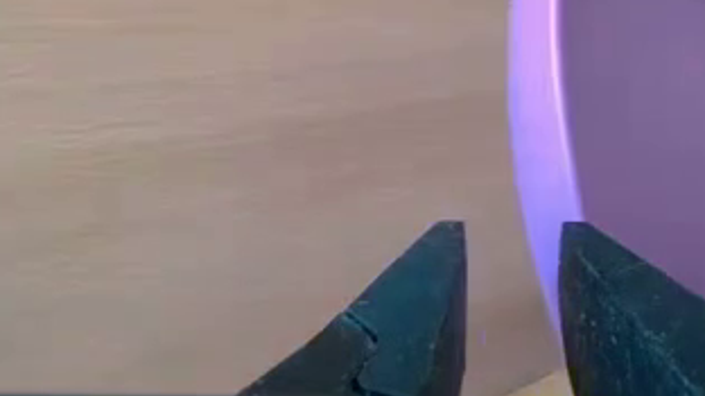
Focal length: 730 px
<question>Now find how far the surface at (665,320) is from the surface at (107,218). I need it in cm.</question>
<answer>15 cm</answer>
<question>What depth does the camera see the surface at (326,202) at, in cm?</question>
<answer>21 cm</answer>
<question>How far does the camera sit from the surface at (579,326), in cm?</question>
<answer>9 cm</answer>
<question>Looking at this photo, what's the depth of the surface at (658,329), in cm?</question>
<answer>7 cm</answer>
<question>What's the camera's distance to the surface at (143,21), in cm?</question>
<answer>20 cm</answer>
<question>Need the camera-distance difference: the surface at (107,218) minus the surface at (665,320). I need it in cm.</question>
<answer>11 cm</answer>
<question>In this picture, how far from the camera is the surface at (28,87), in cm?</question>
<answer>18 cm</answer>
